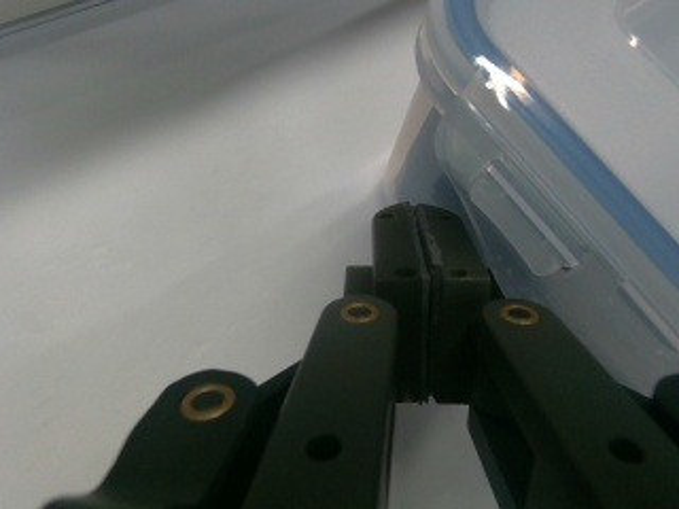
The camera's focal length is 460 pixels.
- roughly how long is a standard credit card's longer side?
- About 8.6 cm
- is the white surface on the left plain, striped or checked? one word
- Plain
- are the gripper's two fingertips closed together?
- Yes, the fingertips are pressed together.
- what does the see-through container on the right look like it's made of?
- It looks like it's made of clear plastic.
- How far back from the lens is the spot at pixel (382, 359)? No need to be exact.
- about 7 cm
